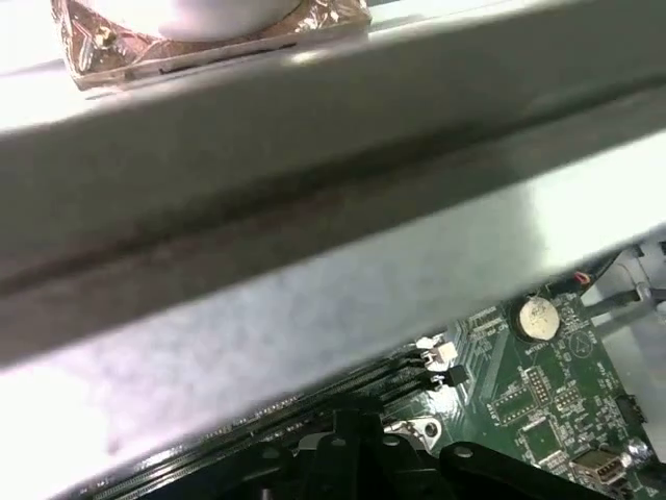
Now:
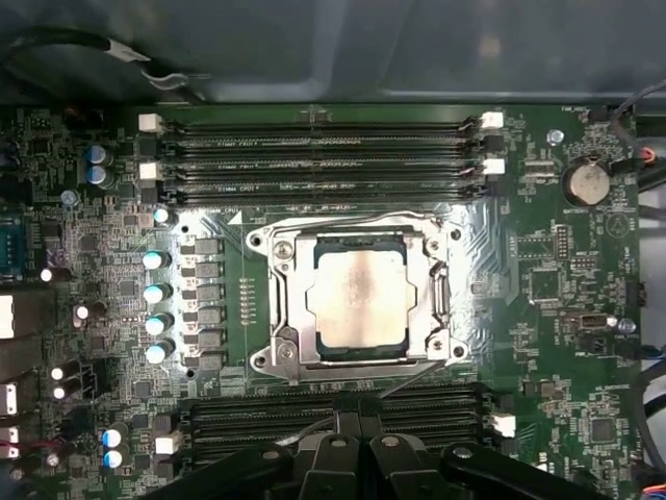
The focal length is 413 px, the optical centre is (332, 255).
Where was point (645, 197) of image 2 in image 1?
[588, 296]
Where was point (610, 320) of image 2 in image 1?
[624, 461]
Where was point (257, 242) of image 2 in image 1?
out of view
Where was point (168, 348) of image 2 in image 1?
out of view
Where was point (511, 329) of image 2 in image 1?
out of view
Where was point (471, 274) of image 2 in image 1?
hidden
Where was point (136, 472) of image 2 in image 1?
out of view
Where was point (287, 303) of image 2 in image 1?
out of view
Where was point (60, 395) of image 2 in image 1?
out of view
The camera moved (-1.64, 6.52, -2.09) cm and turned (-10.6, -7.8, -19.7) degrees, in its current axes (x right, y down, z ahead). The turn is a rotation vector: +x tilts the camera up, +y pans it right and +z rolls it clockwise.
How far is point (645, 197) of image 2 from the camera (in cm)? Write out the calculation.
Same point in image 1: (588, 296)
Lens distortion: small
Corrected for the turn = (588, 296) rotated by (10.6, 7.8, 19.7) degrees = (647, 321)
Disparity in y = 321 − 197 = 124 px
Pixels from centre = 321 − 255 = 66 px
Depth = (focal length × move down − pixels from centre × move ahead) ÷ disparity = (413 × 6.52 − 66 × (-2.09)) ÷ 124 = (2692.76 − (-137.94)) ÷ 124 = 2830.7 ÷ 124 = 22.8 cm
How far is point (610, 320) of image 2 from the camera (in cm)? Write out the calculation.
Same point in image 1: (624, 461)
Lens distortion: small
Corrected for the turn = (624, 461) rotated by (10.6, 7.8, 19.7) degrees = (605, 481)
Disparity in y = 481 − 320 = 161 px
Pixels from centre = 481 − 255 = 226 px
Depth = (focal length × move down − pixels from centre × move ahead) ÷ disparity = (413 × 6.52 − 226 × (-2.09)) ÷ 161 = (2692.76 − (-472.34)) ÷ 161 = 3165.1 ÷ 161 = 19.7 cm
